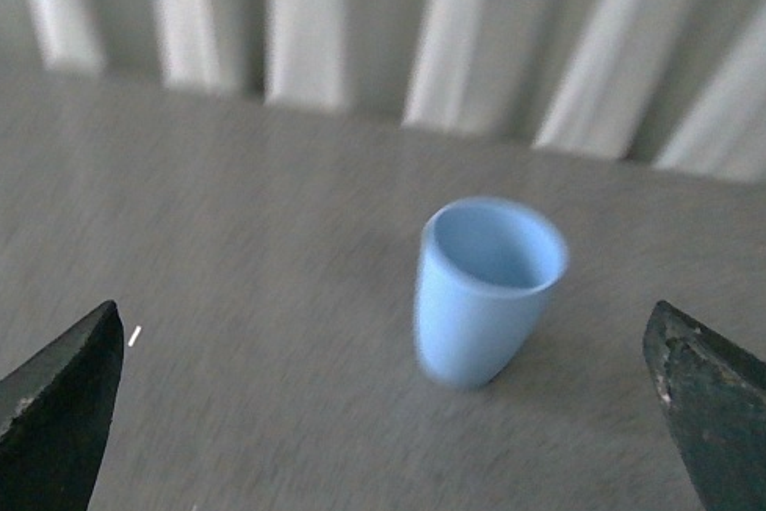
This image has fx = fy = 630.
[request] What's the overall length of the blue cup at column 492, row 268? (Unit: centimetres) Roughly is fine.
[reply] Roughly 12 centimetres at its longest.
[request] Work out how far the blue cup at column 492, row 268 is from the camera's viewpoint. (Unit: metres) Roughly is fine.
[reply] About 0.41 metres.
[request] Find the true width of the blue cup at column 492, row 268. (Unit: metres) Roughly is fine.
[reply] Close to 0.07 metres.
